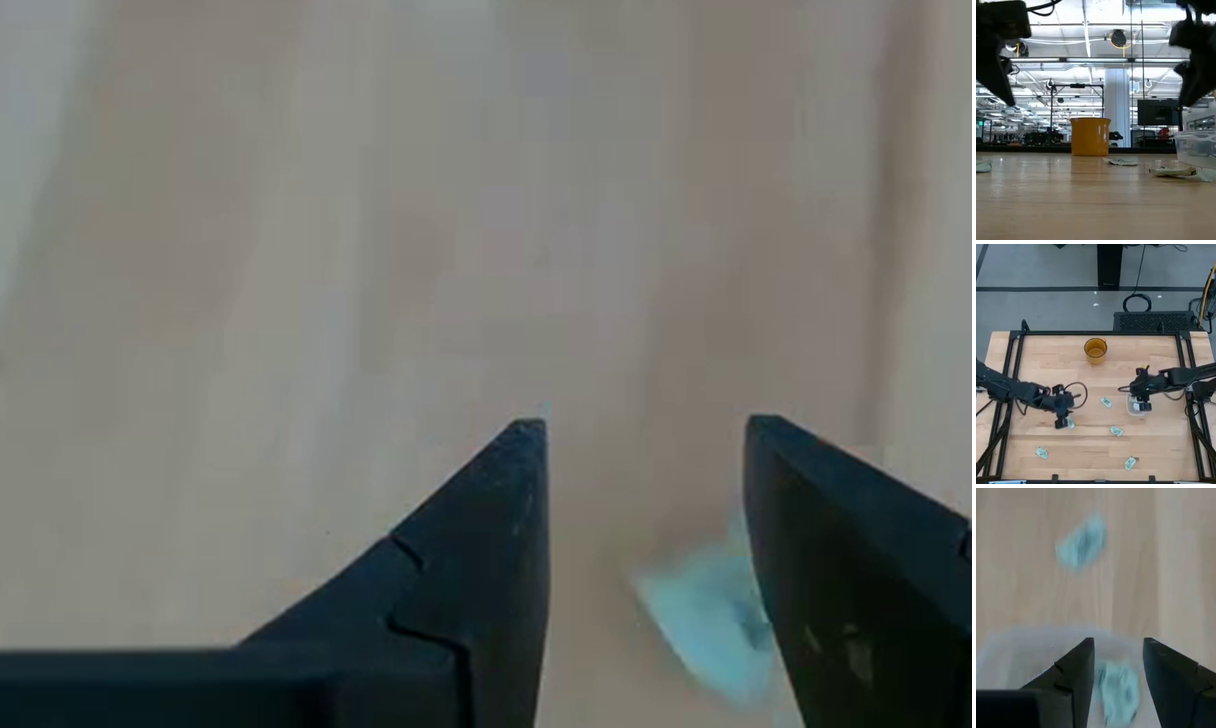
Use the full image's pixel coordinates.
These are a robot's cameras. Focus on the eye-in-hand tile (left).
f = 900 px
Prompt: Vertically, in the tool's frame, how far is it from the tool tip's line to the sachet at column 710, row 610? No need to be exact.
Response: 0.07 meters down.

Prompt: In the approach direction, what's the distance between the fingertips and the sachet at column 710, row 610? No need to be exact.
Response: 0.05 meters.

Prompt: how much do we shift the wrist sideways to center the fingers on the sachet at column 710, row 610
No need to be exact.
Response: 0.02 meters right.

